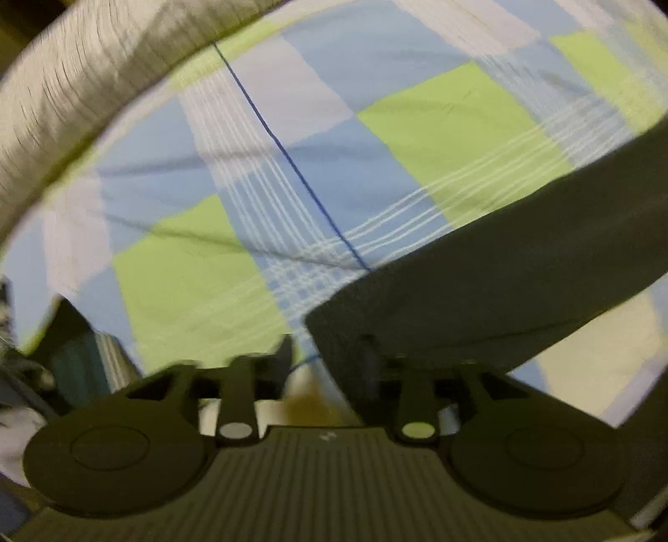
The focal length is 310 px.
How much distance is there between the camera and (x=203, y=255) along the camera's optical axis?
243 mm

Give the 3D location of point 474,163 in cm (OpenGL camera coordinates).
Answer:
(10.7, 8.6, -21.3)

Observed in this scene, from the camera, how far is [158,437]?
0.053 meters

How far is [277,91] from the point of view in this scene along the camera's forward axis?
26.8cm

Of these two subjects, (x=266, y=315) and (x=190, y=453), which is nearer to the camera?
(x=190, y=453)

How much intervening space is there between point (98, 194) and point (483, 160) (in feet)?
1.337

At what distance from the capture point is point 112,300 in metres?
0.250

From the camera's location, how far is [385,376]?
0.312 feet

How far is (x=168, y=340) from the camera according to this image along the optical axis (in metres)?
0.231

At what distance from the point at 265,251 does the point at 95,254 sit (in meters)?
0.215

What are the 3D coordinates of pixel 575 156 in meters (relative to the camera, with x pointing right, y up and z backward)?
(0.209, 0.103, -0.196)

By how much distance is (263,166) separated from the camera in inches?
9.92

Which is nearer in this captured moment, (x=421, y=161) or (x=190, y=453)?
(x=190, y=453)

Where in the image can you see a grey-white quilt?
(84,75)

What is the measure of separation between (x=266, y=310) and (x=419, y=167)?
157 mm

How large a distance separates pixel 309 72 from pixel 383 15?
0.127 meters

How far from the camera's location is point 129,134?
0.939ft
